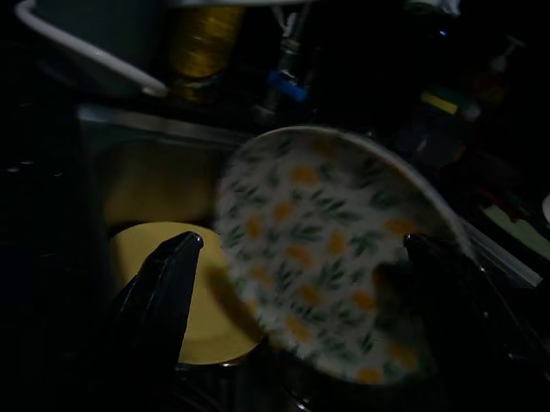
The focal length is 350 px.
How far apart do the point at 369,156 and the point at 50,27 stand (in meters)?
0.30

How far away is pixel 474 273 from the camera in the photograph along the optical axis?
0.08 m

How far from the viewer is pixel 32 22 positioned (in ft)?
1.00

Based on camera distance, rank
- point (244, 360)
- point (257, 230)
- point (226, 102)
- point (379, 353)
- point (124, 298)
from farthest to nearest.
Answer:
point (226, 102) → point (244, 360) → point (257, 230) → point (379, 353) → point (124, 298)

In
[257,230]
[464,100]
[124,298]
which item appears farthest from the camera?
[464,100]

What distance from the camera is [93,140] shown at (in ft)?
1.13

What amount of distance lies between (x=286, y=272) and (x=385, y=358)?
0.295 feet

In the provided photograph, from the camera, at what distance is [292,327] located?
10.81 inches

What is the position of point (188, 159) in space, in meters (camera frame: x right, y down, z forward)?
(-0.113, -0.058, 0.443)

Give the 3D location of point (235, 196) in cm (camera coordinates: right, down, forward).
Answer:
(-3.4, -0.7, 27.5)

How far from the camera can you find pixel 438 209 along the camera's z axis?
0.16 m

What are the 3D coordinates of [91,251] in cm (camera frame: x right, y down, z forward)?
(-9.7, 2.4, 18.2)

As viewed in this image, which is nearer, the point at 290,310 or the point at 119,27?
the point at 290,310

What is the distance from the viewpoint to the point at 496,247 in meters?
0.53

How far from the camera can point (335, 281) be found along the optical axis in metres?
0.23

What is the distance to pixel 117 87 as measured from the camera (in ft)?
1.15

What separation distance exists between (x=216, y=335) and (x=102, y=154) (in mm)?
207

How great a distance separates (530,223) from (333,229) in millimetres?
558

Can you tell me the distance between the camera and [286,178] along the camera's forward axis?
0.24 metres

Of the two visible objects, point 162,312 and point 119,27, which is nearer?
point 162,312

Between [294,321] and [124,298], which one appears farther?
[294,321]

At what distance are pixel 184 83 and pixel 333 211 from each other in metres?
0.33

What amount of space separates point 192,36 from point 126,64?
142 millimetres
